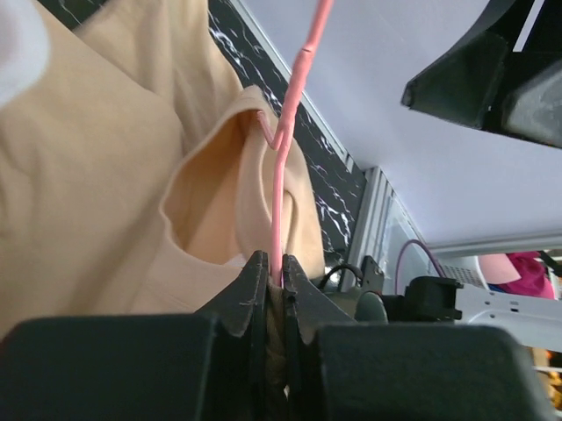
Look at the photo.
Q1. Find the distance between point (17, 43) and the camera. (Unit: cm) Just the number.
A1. 16.2

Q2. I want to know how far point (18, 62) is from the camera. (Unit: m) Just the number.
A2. 0.160

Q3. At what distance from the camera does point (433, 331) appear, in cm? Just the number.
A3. 3.4

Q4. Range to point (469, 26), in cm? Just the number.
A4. 47.7

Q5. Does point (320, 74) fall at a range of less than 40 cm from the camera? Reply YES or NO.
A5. NO

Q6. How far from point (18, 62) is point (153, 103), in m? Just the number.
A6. 0.119

